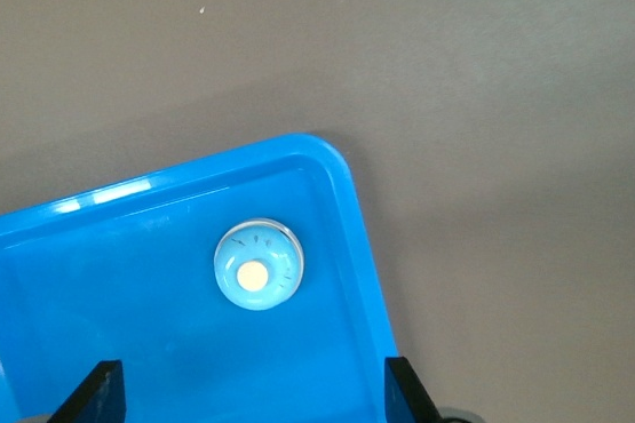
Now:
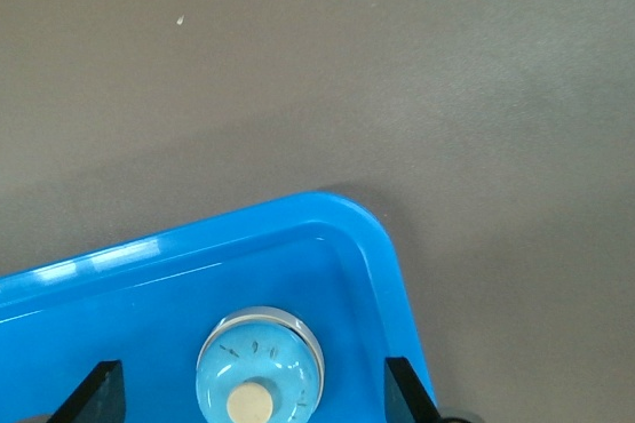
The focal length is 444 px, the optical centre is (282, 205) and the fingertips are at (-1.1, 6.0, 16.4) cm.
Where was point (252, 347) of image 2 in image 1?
[254, 239]
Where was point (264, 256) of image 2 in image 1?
[262, 182]
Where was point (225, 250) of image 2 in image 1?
[234, 176]
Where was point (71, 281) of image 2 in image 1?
[117, 199]
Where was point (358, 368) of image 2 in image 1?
[327, 261]
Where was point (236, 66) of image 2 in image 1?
[242, 44]
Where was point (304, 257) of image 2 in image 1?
[290, 184]
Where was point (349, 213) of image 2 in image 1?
[321, 148]
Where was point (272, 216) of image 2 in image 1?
[268, 150]
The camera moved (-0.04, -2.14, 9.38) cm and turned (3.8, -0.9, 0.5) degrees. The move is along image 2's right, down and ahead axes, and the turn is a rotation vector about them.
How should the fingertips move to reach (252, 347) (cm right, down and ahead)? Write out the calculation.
In image 1: (254, 239)
Lens distortion: small
With the camera's turn undone = (254, 239) rotated by (-3.8, 0.9, -0.5) degrees = (261, 269)
Parallax in y = 269 - 347 = -78 px
Pixels from centre = 269 - 205 = 64 px
Depth = (focal length · move down - pixels from centre · move ahead) / parallax = (444 · (-2.14) - 64 · 9.38) / (-78) = (-950.16 - 600.32) / (-78) = -1550.48 / (-78) = 19.9 cm
Right of the camera = (x - centre x) · depth / focal length = (252 - 282) · 19.9 / 444 = -1.3 cm
Down from the camera = (y - centre y) · depth / focal length = (347 - 205) · 19.9 / 444 = 6.4 cm
Offset = (right, down, depth) - fingertips = (-1.3, 6.4, 19.9) - (-1.1, 6.0, 16.4) = (-0.2, 0.4, 3.5) cm
If I closed now, would that point be between the fingertips? no
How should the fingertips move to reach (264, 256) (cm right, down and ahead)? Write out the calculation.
In image 1: (262, 182)
Lens distortion: small
With the camera's turn undone = (262, 182) rotated by (-3.8, 0.9, -0.5) degrees = (269, 212)
Parallax in y = 212 - 256 = -44 px
Pixels from centre = 212 - 205 = 7 px
Depth = (focal length · move down - pixels from centre · move ahead) / parallax = (444 · (-2.14) - 7 · 9.38) / (-44) = (-950.16 - 65.66) / (-44) = -1015.82 / (-44) = 23.1 cm
Right of the camera = (x - centre x) · depth / focal length = (264 - 282) · 23.1 / 444 = -0.9 cm
Down from the camera = (y - centre y) · depth / focal length = (256 - 205) · 23.1 / 444 = 2.7 cm
Offset = (right, down, depth) - fingertips = (-0.9, 2.7, 23.1) - (-1.1, 6.0, 16.4) = (0.2, -3.3, 6.7) cm
If I closed now, would that point be between the fingertips? no
